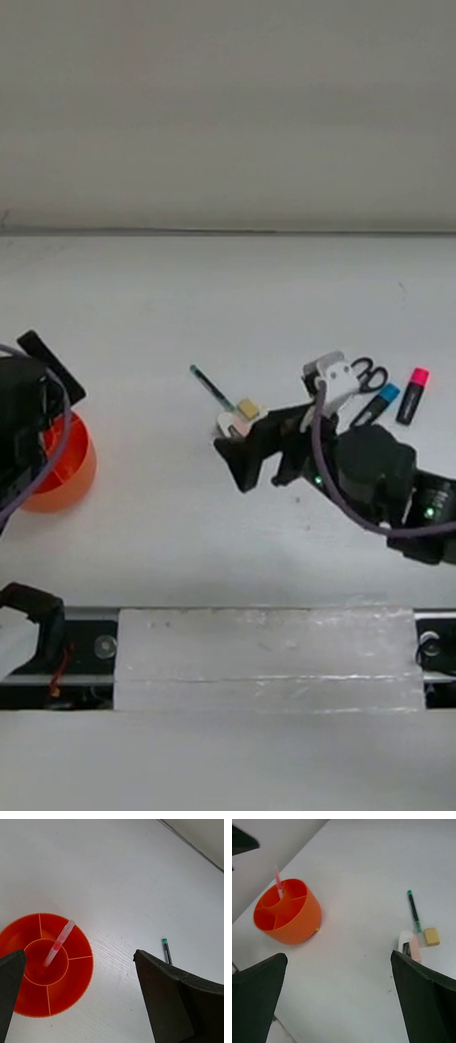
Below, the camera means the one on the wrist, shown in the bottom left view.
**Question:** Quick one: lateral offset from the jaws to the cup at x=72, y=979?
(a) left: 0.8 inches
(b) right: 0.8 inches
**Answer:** a

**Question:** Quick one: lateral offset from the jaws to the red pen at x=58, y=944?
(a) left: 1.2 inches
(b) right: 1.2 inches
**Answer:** a

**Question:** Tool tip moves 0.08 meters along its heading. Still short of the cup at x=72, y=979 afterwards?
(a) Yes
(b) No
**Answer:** b

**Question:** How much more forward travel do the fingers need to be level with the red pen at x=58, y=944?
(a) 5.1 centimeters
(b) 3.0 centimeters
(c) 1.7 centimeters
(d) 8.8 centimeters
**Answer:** a

